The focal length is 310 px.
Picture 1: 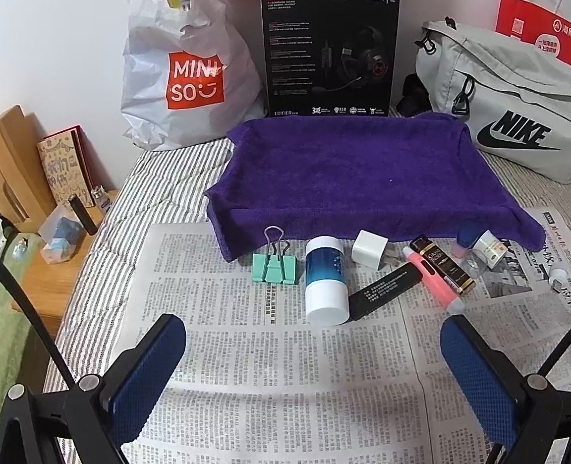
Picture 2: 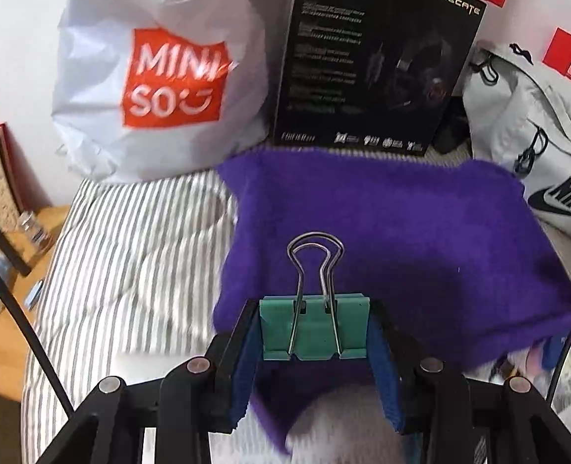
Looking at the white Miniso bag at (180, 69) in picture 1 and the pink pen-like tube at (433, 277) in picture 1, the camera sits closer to the pink pen-like tube.
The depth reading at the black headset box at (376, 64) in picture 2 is twenty-eight centimetres.
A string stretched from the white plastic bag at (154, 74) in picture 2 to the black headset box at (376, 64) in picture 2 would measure twenty-two centimetres.
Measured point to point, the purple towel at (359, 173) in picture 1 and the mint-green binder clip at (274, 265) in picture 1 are eighteen centimetres apart.
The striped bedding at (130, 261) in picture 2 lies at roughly twenty-four centimetres from the camera.
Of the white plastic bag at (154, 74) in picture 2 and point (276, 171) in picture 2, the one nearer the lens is the white plastic bag at (154, 74) in picture 2.
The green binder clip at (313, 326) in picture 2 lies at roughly eleven centimetres from the camera.
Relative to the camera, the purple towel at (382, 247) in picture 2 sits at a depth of twenty-seven centimetres.
